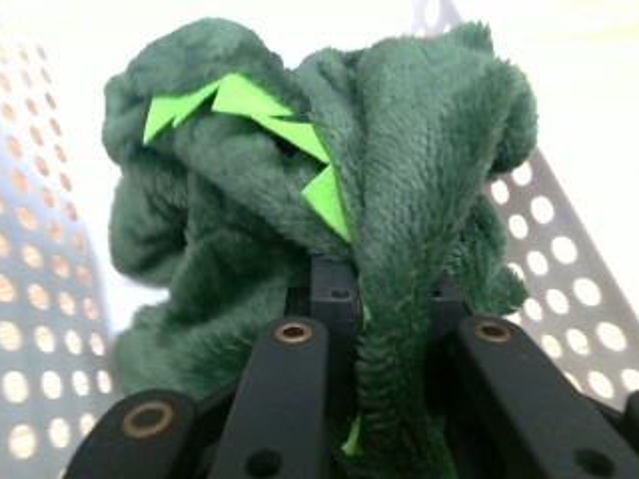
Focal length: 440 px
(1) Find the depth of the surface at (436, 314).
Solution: ~3.1 inches.
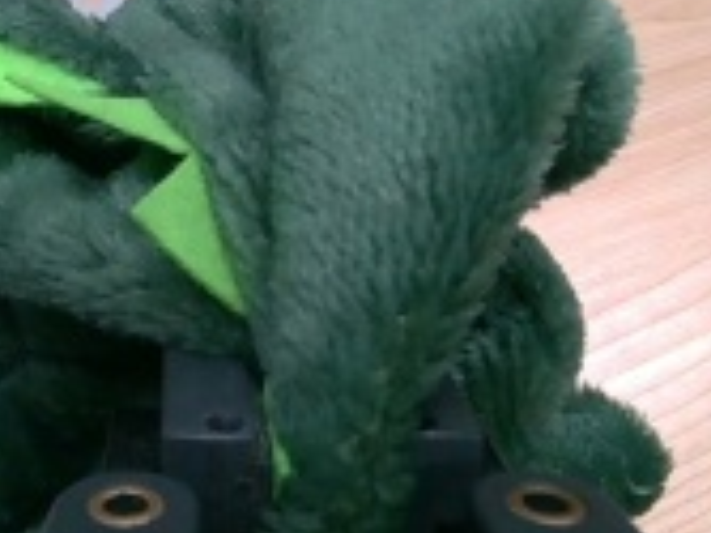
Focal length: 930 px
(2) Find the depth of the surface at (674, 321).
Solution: ~13.4 inches.
